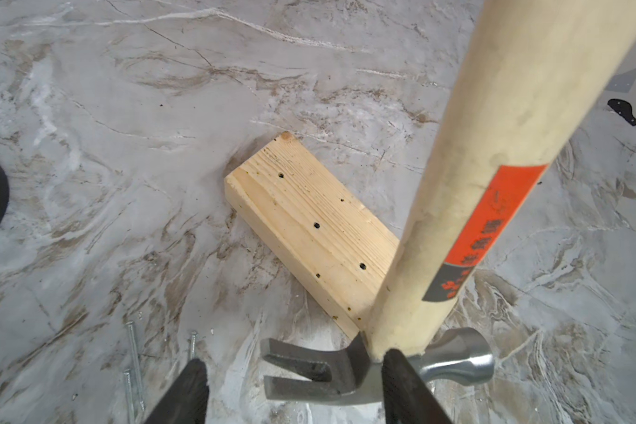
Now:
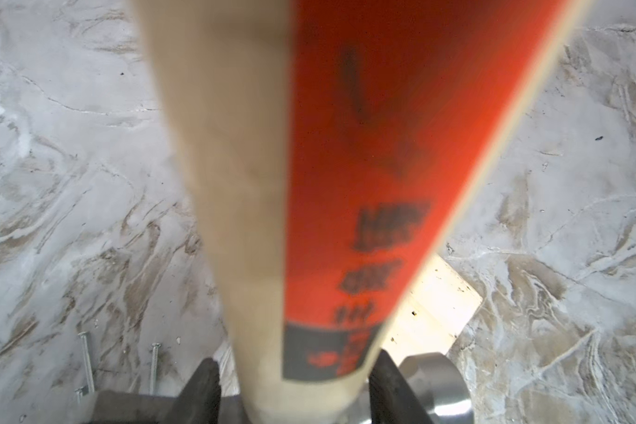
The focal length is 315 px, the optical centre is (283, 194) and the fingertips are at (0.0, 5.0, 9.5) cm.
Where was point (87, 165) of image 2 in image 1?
[131, 180]
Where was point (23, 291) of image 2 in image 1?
[75, 286]
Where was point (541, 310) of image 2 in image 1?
[499, 314]
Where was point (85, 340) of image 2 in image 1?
[132, 329]
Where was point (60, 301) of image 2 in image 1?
[108, 295]
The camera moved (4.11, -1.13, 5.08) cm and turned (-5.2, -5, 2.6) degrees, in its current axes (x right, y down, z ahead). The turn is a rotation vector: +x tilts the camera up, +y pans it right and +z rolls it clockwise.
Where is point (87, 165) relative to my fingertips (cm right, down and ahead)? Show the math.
In image 1: (131, 180)
Lens distortion: small
Without the rotation = (131, 180) rotated by (5.2, 5, -2.6) degrees = (162, 158)
Parallax in x = 162 - 87 = 75 px
Pixels from centre = 162 - 283 = -121 px
Depth = (focal length × move right - pixels from centre × move ahead) / parallax = (315 × 4.11 - (-121) × 5.08) / 75 = (1294.65 - (-614.68)) / 75 = 1909.33 / 75 = 25.5 cm
Right of the camera = (x - centre x) × depth / focal length = (87 - 283) × 25.5 / 315 = -15.9 cm
Down from the camera = (y - centre y) × depth / focal length = (165 - 194) × 25.5 / 315 = -2.3 cm
From the fingertips = (right, down, depth) - fingertips = (-15.9, -2.3, 25.5) - (0.0, 5.0, 9.5) = (-15.9, -7.3, 16.0) cm
Is that point where the fingertips would close? no
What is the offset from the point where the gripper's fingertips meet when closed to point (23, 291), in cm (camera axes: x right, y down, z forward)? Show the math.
In image 1: (75, 286)
Lens distortion: small
Without the rotation = (75, 286) rotated by (5.2, 5, -2.6) degrees = (120, 260)
Parallax in x = 120 - 23 = 97 px
Pixels from centre = 120 - 283 = -163 px
Depth = (focal length × move right - pixels from centre × move ahead) / parallax = (315 × 4.11 - (-163) × 5.08) / 97 = (1294.65 - (-828.04)) / 97 = 2122.69 / 97 = 21.9 cm
Right of the camera ≈ -18.1 cm
Down from the camera ≈ 6.3 cm
From the fingertips = (right, down, depth) - fingertips = (-18.1, 6.3, 21.9) - (0.0, 5.0, 9.5) = (-18.1, 1.3, 12.4) cm
Is that point where the fingertips would close? no
